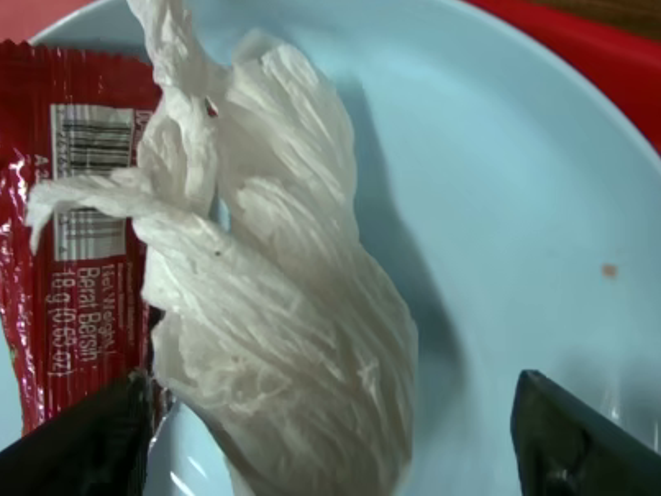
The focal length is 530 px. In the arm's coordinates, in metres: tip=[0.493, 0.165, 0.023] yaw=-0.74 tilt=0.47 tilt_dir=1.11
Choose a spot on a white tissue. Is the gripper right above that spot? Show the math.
White tissue: pixel (287, 330)
Going straight down, the gripper lands at: (330, 394)
Offset right in the image ≈ -0.007 m
Offset up in the image ≈ 0.012 m
Image right, in the arm's axes = (cos(yaw), sin(yaw)) = (cos(-0.74), sin(-0.74)) = (0.738, -0.674)
Image up, in the arm's axes = (-sin(yaw), cos(yaw)) = (0.674, 0.738)
Move = offset right × image right + offset up × image up = -0.007 × (0.738, -0.674) + 0.012 × (0.674, 0.738) = (0.003, 0.014) m
Goal = tip + move = (0.493, 0.165) + (0.003, 0.014) = (0.496, 0.179) m
Length of the move = √(0.003² + 0.014²) = 0.014 m
Lined up (within 0.02 m)? 0.014 < 0.02, so yes
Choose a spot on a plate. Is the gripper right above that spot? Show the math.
Plate: pixel (535, 234)
Going straight down, the gripper lands at: (330, 394)
Offset right in the image ≈ 0.040 m
Offset up in the image ≈ 0.029 m
Image right, in the arm's axes = (cos(yaw), sin(yaw)) = (cos(-0.74), sin(-0.74)) = (0.738, -0.674)
Image up, in the arm's axes = (-sin(yaw), cos(yaw)) = (0.674, 0.738)
Move = offset right × image right + offset up × image up = 0.040 × (0.738, -0.674) + 0.029 × (0.674, 0.738) = (0.049, -0.006) m
Goal = tip + move = (0.493, 0.165) + (0.049, -0.006) = (0.542, 0.159) m
Length of the move = √(0.049² + (-0.006)²) = 0.049 m
Lined up (within 0.02 m)? 0.049 ≥ 0.02, so no
